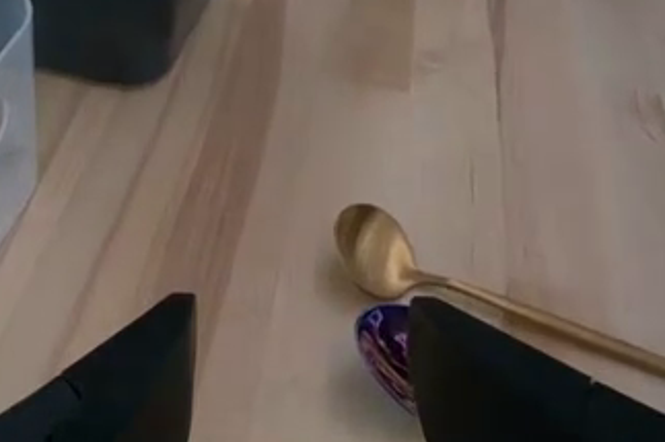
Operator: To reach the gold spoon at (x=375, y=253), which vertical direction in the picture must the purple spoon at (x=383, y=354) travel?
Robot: Up
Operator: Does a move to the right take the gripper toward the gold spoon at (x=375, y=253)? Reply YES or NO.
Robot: YES
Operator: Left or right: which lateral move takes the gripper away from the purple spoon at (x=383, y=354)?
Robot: Left
